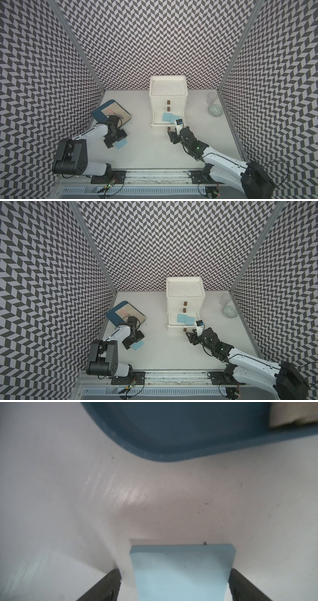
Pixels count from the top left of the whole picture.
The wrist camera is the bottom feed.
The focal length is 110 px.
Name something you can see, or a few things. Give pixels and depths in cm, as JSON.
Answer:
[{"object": "blue sticky note", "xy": [182, 557], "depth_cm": 8.6}]

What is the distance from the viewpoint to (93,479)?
0.067m

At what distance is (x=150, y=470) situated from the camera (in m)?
0.065

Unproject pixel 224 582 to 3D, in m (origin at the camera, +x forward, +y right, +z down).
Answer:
(0.096, 0.047, 0.059)

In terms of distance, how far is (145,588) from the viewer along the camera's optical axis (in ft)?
0.328

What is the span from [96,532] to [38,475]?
0.150ft

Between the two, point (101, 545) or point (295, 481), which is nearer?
point (295, 481)

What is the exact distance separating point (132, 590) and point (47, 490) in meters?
0.105

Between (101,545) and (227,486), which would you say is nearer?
(227,486)

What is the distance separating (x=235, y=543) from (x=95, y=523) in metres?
0.107

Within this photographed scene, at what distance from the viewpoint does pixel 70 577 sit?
0.343 ft

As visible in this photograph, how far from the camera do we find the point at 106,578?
7.8cm

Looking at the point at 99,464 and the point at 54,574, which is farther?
the point at 54,574

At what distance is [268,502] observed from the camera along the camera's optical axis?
0.241ft

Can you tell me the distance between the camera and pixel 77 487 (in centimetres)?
6.8

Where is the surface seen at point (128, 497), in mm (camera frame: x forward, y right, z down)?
(73, -27, -7)

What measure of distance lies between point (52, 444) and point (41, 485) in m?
0.026

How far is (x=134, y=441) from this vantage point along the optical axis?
0.184 feet
